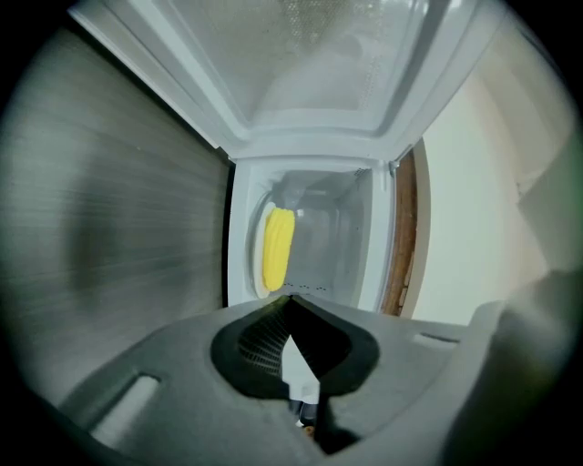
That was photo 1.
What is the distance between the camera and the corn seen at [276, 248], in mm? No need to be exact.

234 millimetres.

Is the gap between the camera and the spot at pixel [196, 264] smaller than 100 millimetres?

No.

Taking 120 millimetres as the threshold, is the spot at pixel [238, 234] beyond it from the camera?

Yes.

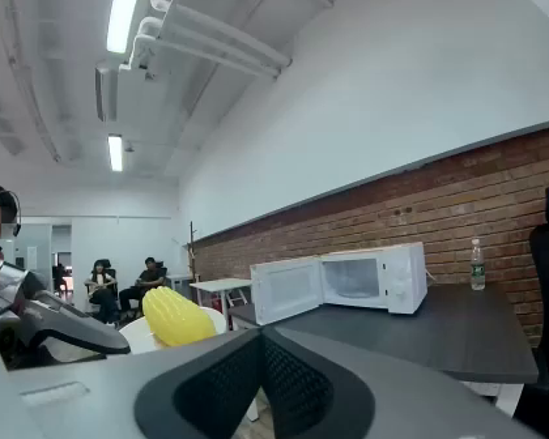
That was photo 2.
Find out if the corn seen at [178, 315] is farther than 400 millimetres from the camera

No.

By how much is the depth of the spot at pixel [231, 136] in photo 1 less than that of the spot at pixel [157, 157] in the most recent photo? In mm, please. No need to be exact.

3380 millimetres.

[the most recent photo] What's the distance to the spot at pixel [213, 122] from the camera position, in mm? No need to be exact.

2803 millimetres.

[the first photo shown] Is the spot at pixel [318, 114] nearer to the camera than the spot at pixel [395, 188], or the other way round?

The spot at pixel [318, 114].

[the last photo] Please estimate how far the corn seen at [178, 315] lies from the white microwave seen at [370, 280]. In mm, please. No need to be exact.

1051 millimetres.

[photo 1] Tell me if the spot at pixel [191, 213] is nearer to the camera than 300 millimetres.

Yes.

